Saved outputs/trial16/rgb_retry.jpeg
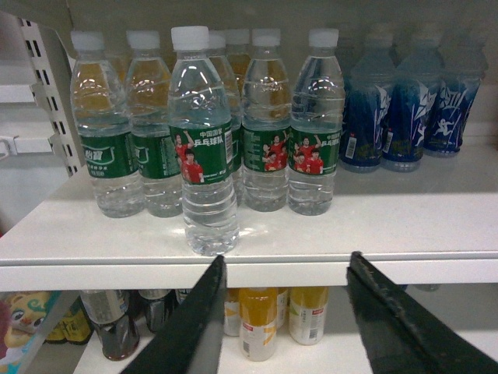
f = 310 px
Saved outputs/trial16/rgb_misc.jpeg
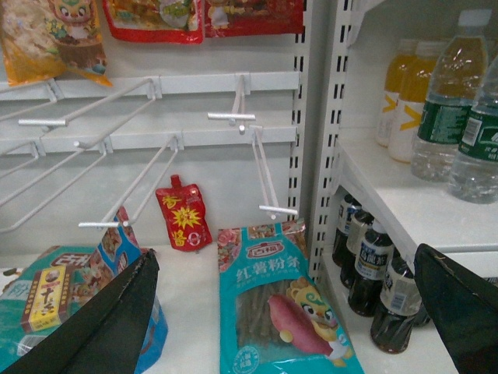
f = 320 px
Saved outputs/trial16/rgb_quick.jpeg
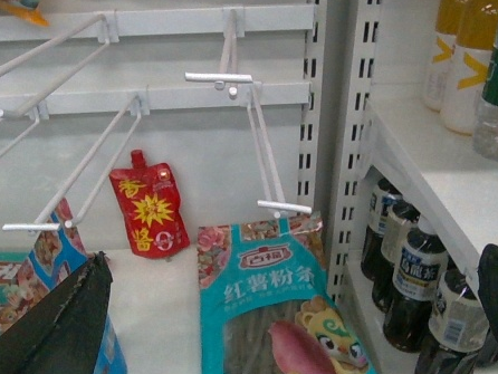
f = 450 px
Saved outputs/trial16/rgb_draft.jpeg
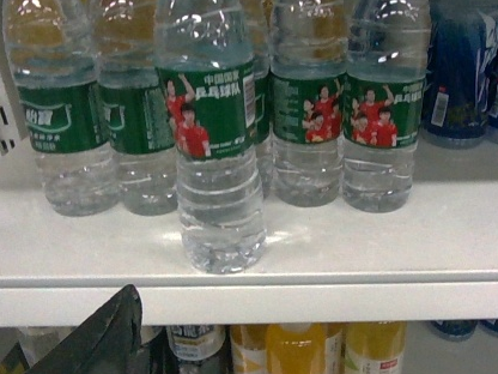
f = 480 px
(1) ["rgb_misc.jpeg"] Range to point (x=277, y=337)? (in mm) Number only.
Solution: 461
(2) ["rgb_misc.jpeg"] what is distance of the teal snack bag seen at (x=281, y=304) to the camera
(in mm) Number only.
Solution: 505
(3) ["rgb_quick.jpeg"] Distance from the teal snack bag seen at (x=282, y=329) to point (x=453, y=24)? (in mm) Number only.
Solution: 403
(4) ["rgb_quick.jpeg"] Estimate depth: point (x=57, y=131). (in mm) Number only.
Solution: 618
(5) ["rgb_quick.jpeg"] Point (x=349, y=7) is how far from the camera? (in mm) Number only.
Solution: 588
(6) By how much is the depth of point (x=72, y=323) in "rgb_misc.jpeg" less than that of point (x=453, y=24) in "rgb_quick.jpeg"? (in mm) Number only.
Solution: 439
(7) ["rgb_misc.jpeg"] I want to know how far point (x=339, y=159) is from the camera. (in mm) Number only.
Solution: 609
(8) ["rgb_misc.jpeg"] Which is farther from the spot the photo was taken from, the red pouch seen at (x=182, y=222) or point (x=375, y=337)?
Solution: red pouch seen at (x=182, y=222)
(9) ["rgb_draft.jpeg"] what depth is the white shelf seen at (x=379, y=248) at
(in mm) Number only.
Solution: 365
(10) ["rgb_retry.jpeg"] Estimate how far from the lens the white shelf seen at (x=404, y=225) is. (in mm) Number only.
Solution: 402
